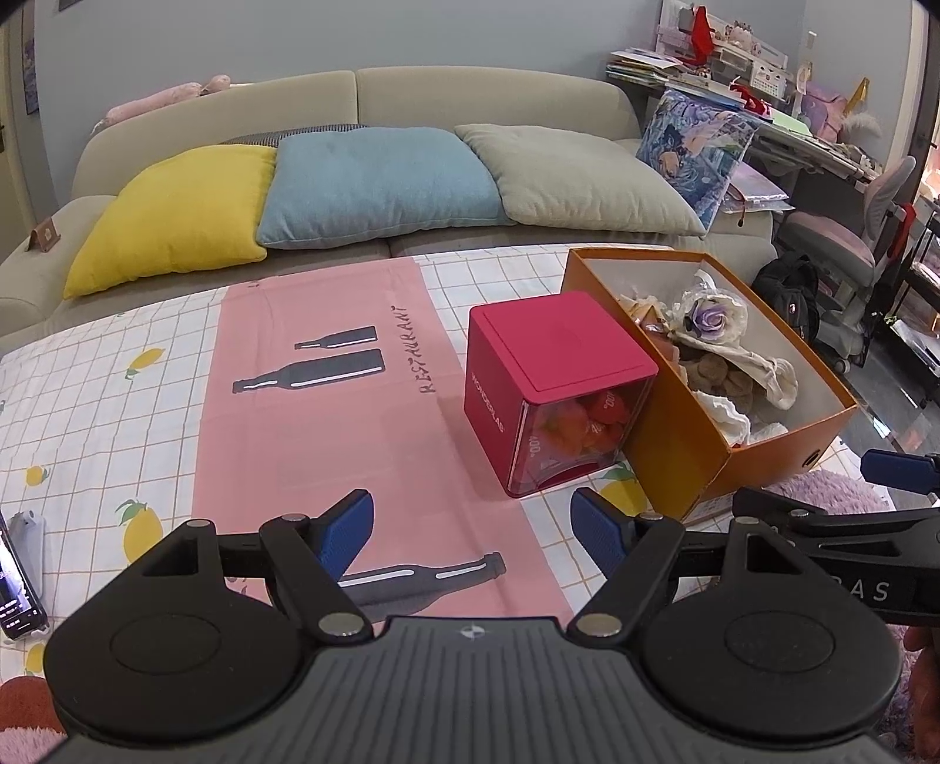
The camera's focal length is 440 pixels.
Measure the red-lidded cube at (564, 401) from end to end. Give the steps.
Physical span ≈ 16.0 cm
Endpoints: (530, 298), (589, 472)
Apparent span = √((589 − 530)² + (472 − 298)²) = 184 px
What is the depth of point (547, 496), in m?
0.366
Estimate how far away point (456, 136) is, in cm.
82.7
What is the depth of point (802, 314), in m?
0.864
